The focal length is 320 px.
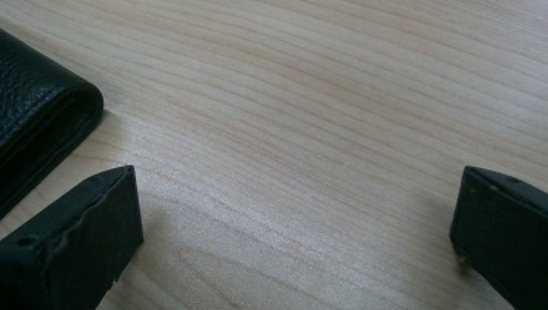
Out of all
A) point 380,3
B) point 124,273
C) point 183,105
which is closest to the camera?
point 124,273

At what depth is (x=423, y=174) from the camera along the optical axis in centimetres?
10.5

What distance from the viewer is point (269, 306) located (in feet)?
0.286

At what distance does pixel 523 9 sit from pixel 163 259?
0.176 metres

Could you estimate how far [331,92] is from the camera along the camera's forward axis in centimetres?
12.0

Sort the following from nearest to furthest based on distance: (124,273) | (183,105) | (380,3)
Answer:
(124,273) → (183,105) → (380,3)

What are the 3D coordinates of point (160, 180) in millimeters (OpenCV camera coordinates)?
(-37, 8, 103)

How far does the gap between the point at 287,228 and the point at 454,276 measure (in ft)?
0.160

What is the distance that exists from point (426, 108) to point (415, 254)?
53 mm

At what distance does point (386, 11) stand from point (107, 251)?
0.139 meters

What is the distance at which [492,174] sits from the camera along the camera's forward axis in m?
0.075

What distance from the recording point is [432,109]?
0.384 ft

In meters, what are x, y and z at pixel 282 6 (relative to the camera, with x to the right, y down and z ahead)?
(0.004, -0.065, 0.141)

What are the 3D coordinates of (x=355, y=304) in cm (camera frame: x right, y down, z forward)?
(2.2, 4.1, 8.8)

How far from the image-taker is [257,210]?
0.325ft

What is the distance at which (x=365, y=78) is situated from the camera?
0.123 meters

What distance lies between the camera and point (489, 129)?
0.114m

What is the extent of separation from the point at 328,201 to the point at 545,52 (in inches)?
4.37

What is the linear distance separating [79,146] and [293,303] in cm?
8.7

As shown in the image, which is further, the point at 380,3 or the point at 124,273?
the point at 380,3

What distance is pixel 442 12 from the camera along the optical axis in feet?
0.460

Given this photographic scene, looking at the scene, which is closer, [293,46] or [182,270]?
[182,270]
